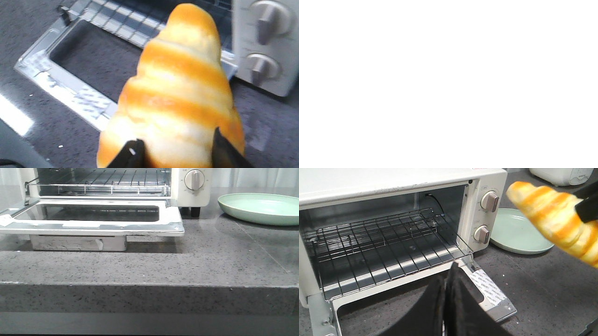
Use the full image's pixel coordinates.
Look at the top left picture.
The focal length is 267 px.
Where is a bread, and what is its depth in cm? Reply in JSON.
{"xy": [176, 114], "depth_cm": 11.8}
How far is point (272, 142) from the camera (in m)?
0.326
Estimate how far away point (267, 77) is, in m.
0.300
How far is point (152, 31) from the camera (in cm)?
38.7
